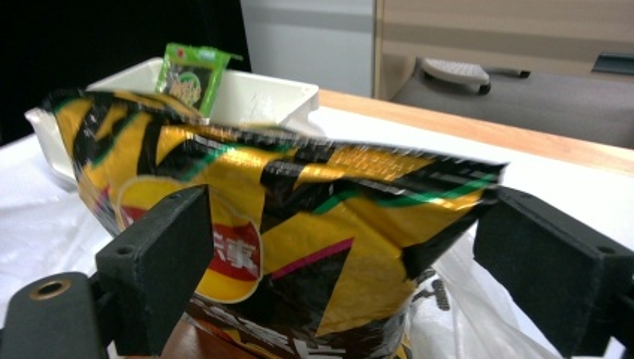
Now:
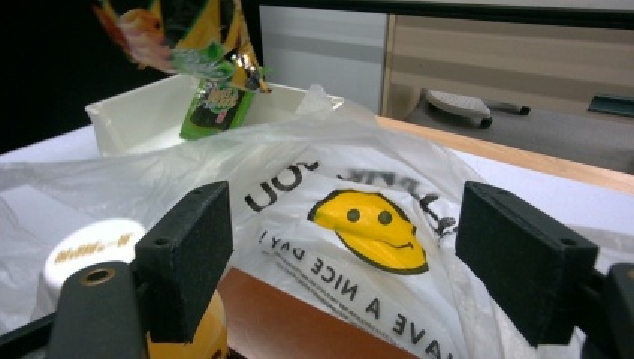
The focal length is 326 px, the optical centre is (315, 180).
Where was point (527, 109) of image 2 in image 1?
[527, 73]
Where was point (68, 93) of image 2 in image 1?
[40, 87]
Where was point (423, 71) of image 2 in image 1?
[416, 38]
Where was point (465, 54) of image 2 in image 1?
[460, 18]
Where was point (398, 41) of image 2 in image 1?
[388, 7]
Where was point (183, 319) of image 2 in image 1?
on the gripper
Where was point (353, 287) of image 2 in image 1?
hidden
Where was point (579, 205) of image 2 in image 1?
[585, 195]
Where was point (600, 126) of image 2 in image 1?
[604, 85]
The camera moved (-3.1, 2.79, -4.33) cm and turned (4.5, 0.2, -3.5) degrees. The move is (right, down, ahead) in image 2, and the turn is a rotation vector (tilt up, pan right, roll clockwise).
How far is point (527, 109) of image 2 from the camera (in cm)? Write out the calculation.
In image 1: (527, 73)
Lens distortion: small
With the camera's turn undone = (527, 73) rotated by (-4.5, -0.2, 3.5) degrees = (526, 114)
Shift in y = 114 - 109 = 5 px, too small to triangulate
Estimated depth: about 190.8 cm
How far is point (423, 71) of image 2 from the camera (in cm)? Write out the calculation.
In image 1: (416, 38)
Lens distortion: small
With the camera's turn undone = (416, 38) rotated by (-4.5, -0.2, 3.5) degrees = (419, 74)
Shift in x = 419 - 423 = -4 px, too small to triangulate
Estimated depth: about 146.7 cm
